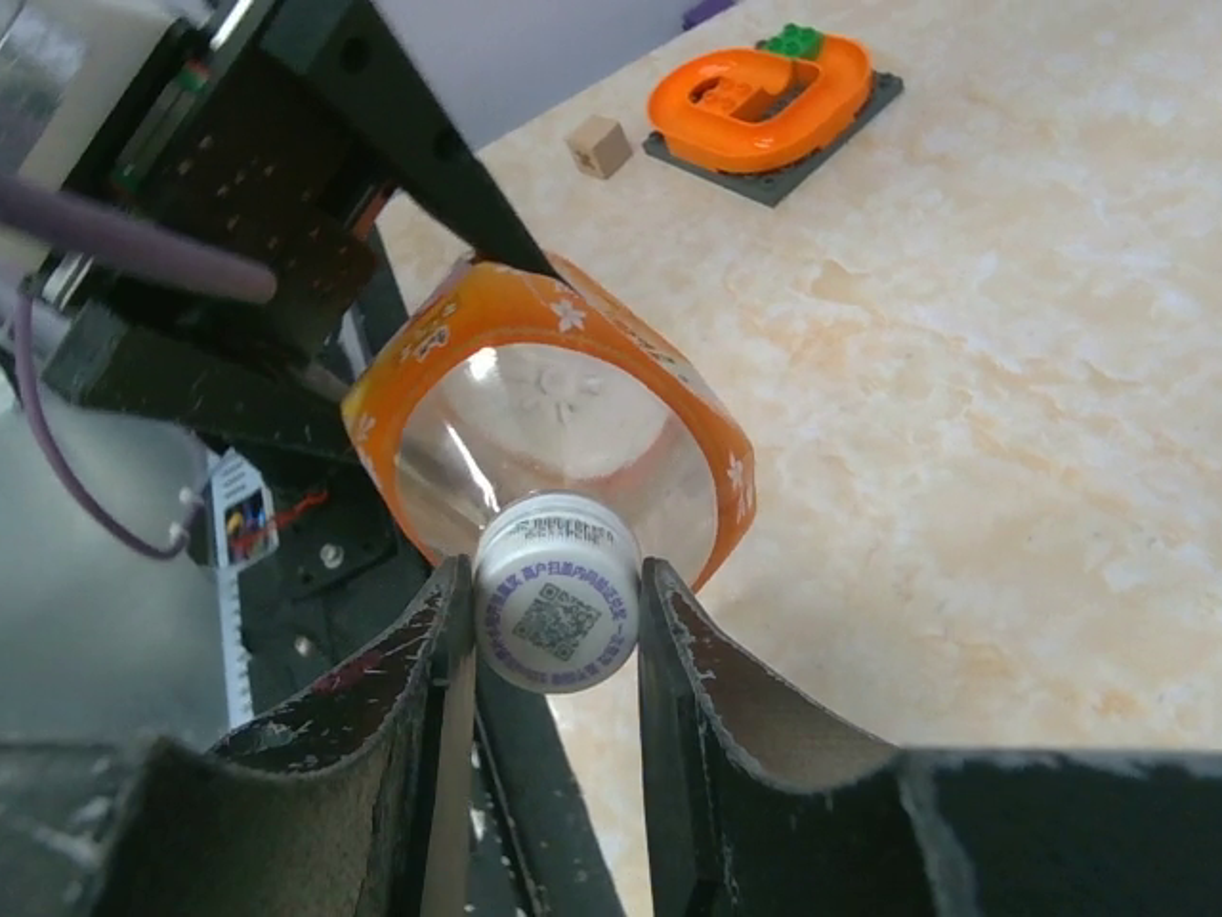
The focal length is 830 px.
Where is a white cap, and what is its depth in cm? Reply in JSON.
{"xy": [560, 554], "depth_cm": 13.3}
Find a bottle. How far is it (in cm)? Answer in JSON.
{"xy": [554, 449], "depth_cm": 17.6}
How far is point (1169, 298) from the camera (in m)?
0.397
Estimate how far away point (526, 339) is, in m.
0.178
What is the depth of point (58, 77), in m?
0.115
